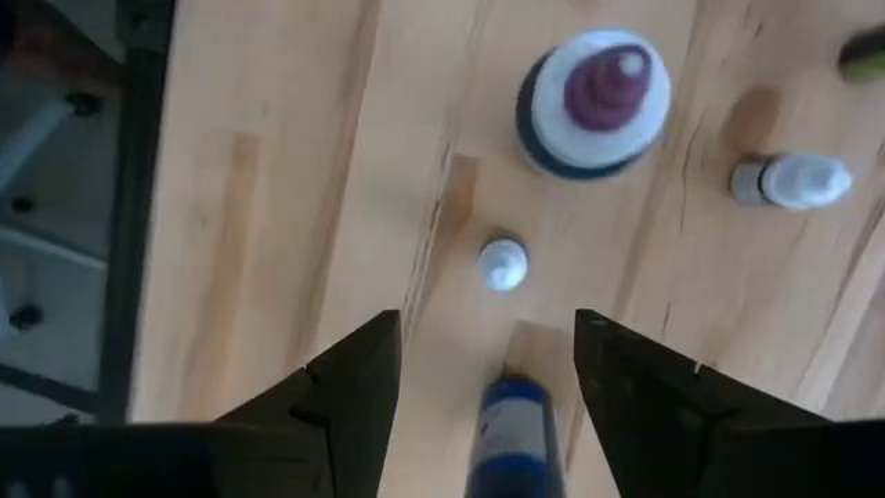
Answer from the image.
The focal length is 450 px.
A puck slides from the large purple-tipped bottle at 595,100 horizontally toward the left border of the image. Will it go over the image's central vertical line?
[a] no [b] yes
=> [b]
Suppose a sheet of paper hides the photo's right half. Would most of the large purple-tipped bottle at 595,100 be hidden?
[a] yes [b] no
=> [a]
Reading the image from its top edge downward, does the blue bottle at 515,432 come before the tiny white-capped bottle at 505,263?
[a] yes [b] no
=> [b]
